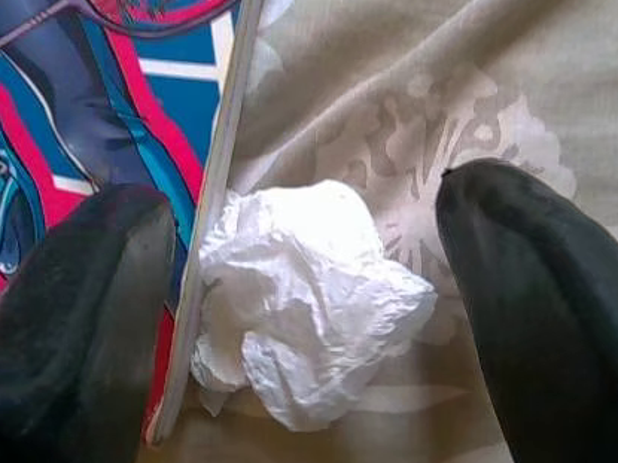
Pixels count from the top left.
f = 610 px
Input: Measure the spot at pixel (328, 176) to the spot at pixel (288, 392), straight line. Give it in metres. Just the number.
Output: 0.044
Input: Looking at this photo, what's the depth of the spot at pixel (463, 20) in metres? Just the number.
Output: 0.121
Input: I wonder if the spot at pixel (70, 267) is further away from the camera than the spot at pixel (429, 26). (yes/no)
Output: no
